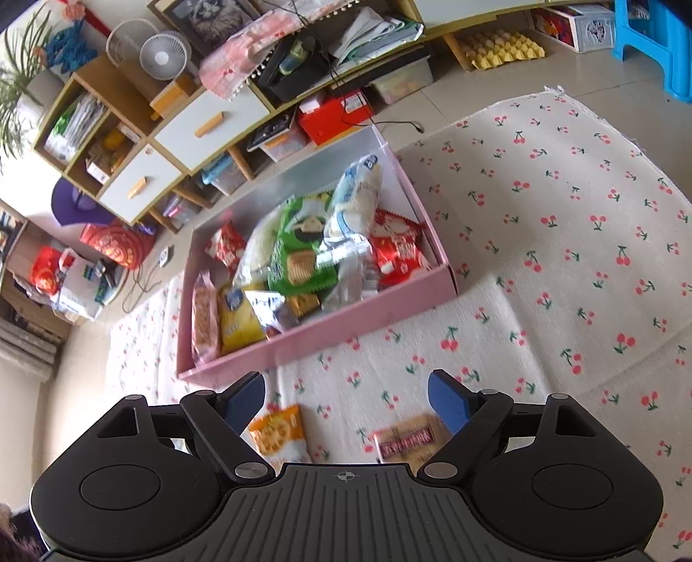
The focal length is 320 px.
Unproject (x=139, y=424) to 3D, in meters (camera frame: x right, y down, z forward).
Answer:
(-0.053, 0.032, 0.065)

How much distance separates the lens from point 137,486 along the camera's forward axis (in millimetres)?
44

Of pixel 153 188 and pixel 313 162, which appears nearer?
pixel 313 162

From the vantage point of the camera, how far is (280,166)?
1041 mm

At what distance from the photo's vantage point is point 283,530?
42 millimetres

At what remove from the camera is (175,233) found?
4.052ft

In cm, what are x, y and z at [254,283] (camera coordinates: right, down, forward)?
(-8.1, -1.4, 27.3)

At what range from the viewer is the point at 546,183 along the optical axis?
225mm

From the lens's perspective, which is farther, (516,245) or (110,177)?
(110,177)

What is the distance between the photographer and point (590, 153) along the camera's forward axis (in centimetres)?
20.6

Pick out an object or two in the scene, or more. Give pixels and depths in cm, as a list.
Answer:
- orange cracker packet (279, 435): 22.6 cm
- green biscuit bag (301, 255): 24.9 cm
- pink label (409, 441): 17.8 cm

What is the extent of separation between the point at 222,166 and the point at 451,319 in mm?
1083

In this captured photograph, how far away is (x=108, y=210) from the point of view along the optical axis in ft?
3.464

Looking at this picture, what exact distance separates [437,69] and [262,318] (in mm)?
1119

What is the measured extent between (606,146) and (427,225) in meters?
0.201

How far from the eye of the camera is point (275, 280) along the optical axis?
25.0 cm

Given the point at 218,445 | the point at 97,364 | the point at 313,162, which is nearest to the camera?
the point at 218,445

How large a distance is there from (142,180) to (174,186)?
134mm
